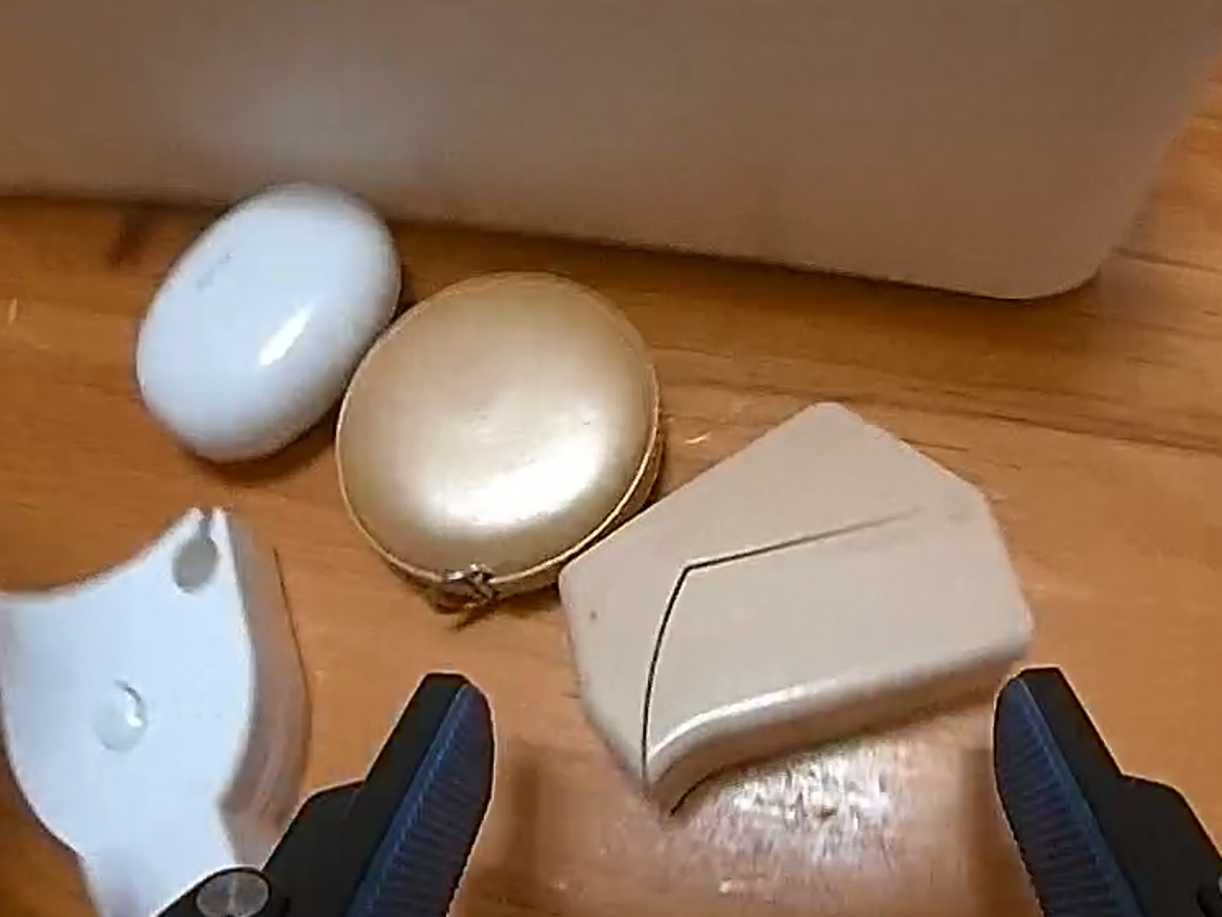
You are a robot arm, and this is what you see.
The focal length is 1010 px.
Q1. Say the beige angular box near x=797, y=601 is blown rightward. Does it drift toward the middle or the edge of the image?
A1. the edge

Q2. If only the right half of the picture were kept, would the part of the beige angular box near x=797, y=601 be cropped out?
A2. no

